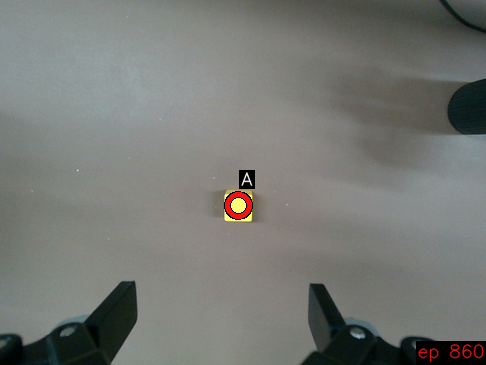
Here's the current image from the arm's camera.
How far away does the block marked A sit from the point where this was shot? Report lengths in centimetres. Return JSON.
{"estimate_cm": 52.4}
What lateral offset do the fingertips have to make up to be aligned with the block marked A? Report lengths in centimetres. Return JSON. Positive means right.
{"right_cm": 0.2}
